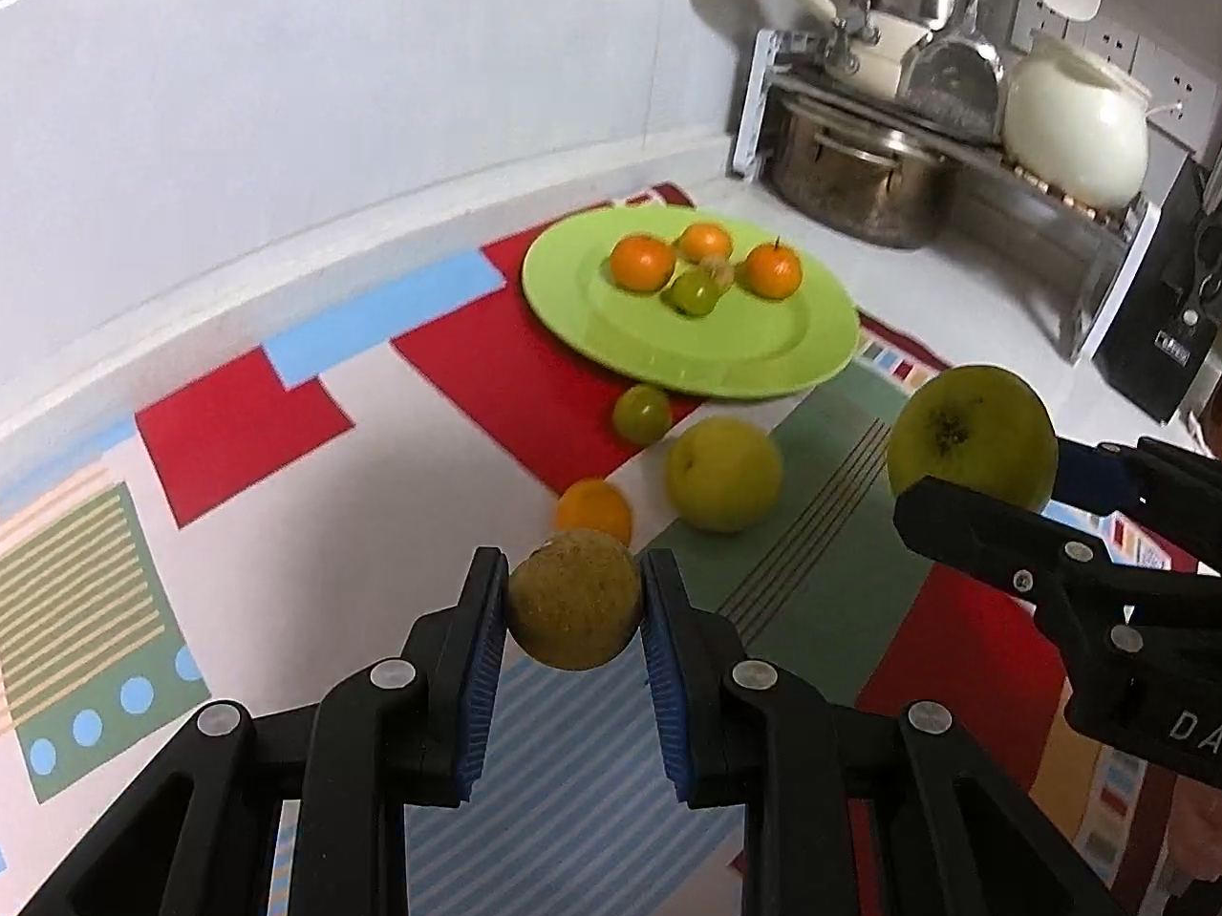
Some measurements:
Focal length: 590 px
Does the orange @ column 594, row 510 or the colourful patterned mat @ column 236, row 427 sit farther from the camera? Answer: The colourful patterned mat
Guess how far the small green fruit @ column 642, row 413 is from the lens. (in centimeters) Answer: Approx. 27.1 centimeters
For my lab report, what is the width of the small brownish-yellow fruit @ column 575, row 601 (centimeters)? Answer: Approx. 2.5 centimeters
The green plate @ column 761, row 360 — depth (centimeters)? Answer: Approx. 32.8 centimeters
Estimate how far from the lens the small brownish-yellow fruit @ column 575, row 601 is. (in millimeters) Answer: Approx. 103 millimeters
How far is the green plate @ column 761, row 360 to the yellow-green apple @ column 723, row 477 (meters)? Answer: Approx. 0.128 meters
